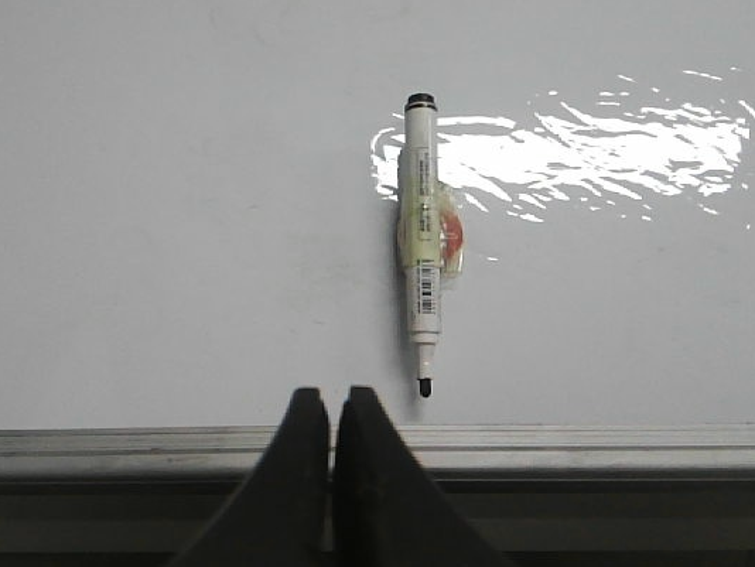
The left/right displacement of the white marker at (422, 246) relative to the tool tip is 41mm right.
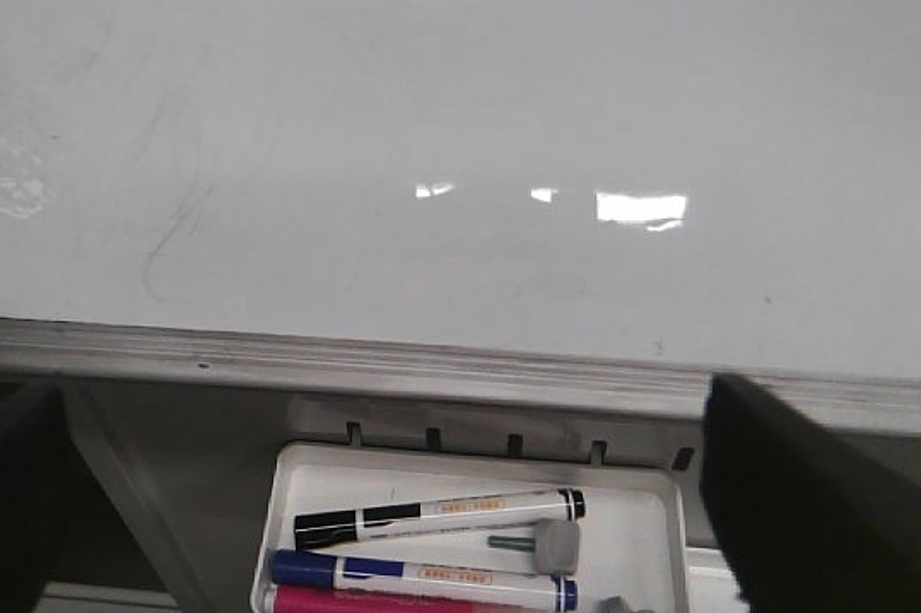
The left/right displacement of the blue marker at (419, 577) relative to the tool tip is 15mm right.
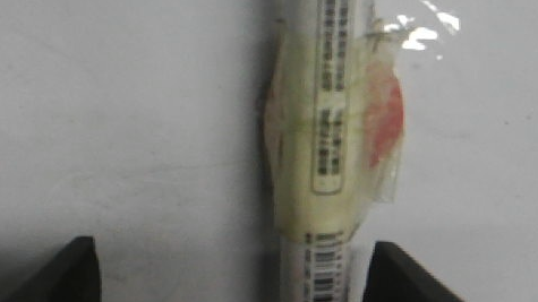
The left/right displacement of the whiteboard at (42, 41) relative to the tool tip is 41mm left.
